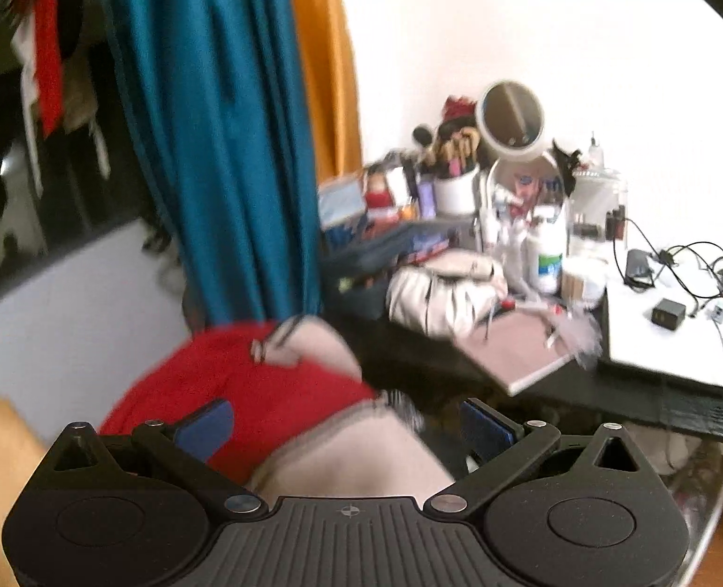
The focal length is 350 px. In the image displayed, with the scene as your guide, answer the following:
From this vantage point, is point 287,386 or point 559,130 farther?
point 559,130

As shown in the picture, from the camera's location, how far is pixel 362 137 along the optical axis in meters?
0.917

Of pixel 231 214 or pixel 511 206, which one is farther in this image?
pixel 511 206

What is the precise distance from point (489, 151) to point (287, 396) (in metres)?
0.761

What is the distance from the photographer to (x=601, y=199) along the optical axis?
2.176 ft

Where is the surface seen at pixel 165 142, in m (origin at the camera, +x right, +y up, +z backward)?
(-0.342, 0.274, -0.515)

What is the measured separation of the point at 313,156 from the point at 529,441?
0.691 metres

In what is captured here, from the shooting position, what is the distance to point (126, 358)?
168.5cm

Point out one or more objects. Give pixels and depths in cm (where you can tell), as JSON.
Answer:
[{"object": "orange strip", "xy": [328, 85], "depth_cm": 77.1}, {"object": "round mirror", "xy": [512, 114]}, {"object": "cluttered desk", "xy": [654, 348]}, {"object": "teal curtain", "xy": [213, 151], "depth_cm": 53.9}]

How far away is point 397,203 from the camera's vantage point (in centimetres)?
91.9

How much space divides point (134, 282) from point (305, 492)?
1.890 meters

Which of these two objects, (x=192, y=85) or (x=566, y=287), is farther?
(x=566, y=287)

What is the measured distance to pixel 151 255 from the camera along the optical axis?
1.735 m

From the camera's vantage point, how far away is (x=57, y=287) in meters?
1.351

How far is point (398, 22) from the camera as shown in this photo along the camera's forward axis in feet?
2.691

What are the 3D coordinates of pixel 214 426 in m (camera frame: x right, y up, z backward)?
(-0.047, -0.043, -0.101)

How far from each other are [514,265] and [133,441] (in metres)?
0.806

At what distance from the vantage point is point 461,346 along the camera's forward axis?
1.989 feet
